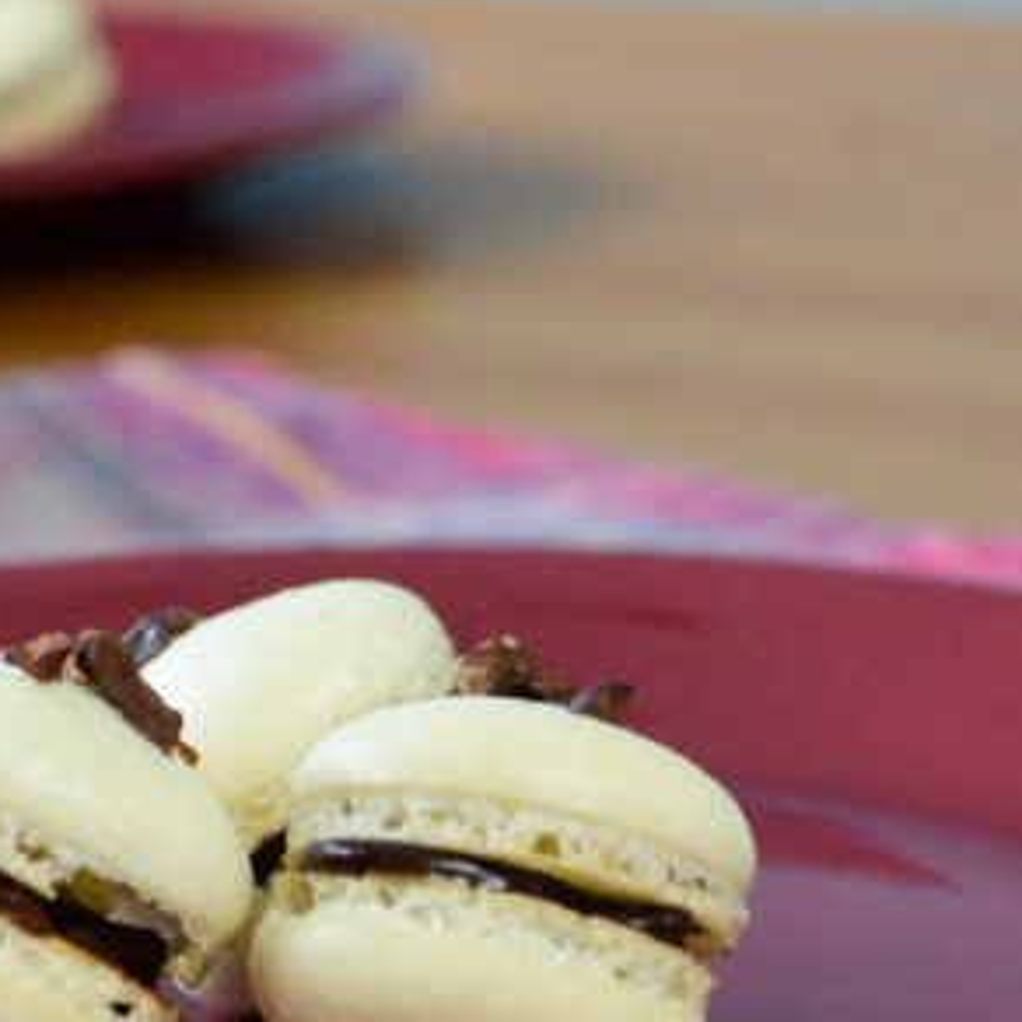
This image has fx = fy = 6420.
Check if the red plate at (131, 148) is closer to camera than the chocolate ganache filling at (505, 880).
no
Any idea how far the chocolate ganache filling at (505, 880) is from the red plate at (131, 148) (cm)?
roughly 51.0 cm
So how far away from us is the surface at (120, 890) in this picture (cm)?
roughly 50.9 cm
